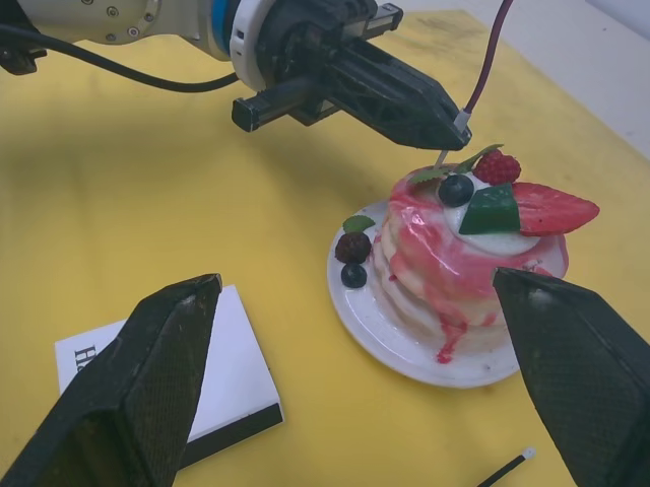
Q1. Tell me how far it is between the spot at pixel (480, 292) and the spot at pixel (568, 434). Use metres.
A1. 0.094 metres.

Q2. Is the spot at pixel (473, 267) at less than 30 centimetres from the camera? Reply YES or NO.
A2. YES.

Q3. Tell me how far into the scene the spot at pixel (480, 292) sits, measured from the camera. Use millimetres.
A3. 164 millimetres.

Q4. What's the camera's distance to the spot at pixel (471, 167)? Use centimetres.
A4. 18.1 centimetres.

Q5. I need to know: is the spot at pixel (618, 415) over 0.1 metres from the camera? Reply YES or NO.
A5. NO.

